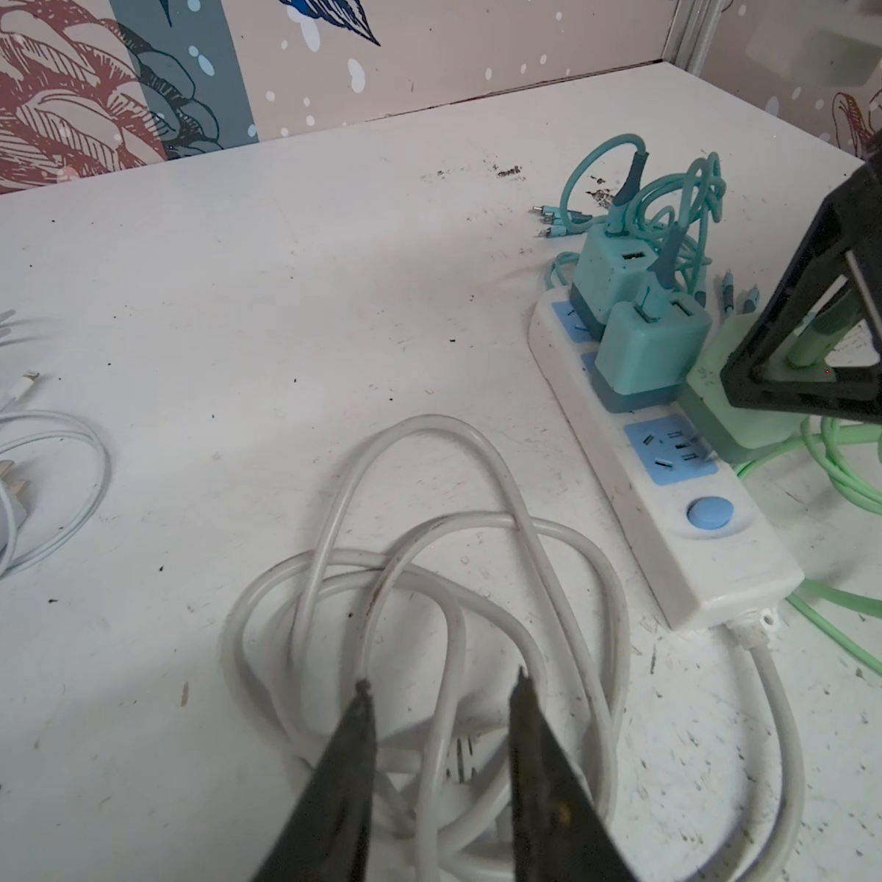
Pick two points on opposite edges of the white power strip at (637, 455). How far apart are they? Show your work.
True size: about 18.0 cm
Edges: (536, 308), (746, 613)
Size in the image = sqrt((746 - 536)^2 + (613 - 308)^2) = 370 px
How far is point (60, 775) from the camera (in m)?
0.176
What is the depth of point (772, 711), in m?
0.196
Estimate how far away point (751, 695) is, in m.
0.201
